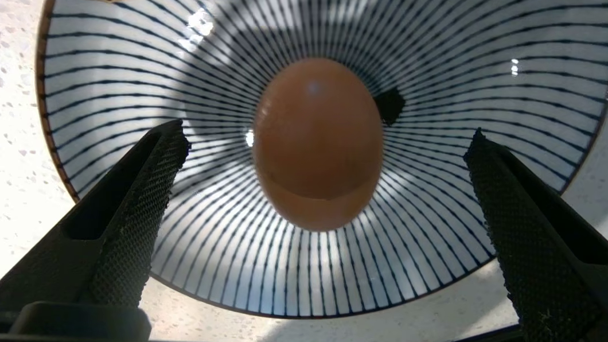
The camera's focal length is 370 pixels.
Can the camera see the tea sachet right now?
nope
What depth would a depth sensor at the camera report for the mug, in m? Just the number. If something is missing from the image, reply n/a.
n/a
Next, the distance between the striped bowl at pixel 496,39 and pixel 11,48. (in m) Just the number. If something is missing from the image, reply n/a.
0.166
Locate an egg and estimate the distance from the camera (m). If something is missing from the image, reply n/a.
319,142, 0.108 m
